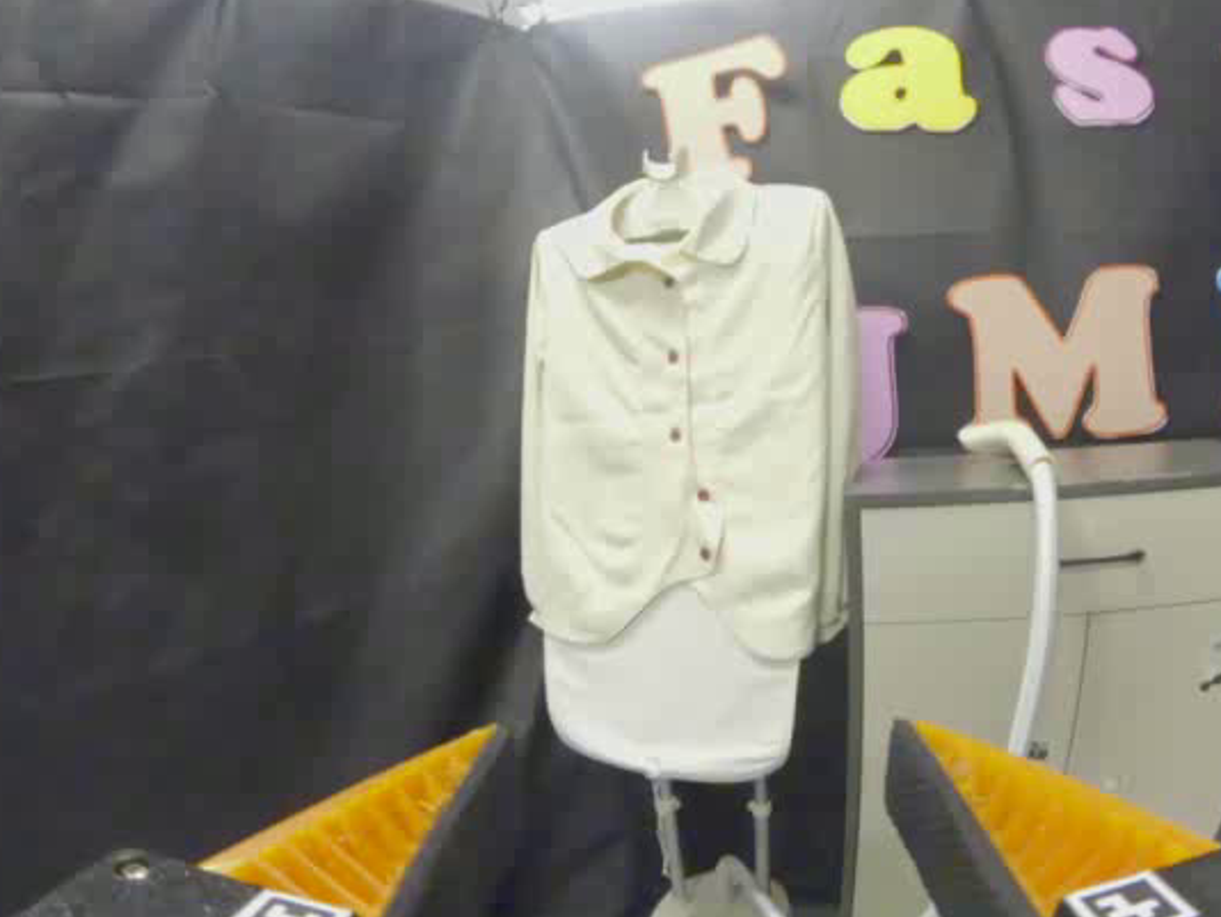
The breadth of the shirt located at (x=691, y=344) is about 405 mm.
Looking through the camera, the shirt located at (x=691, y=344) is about 853 mm away.
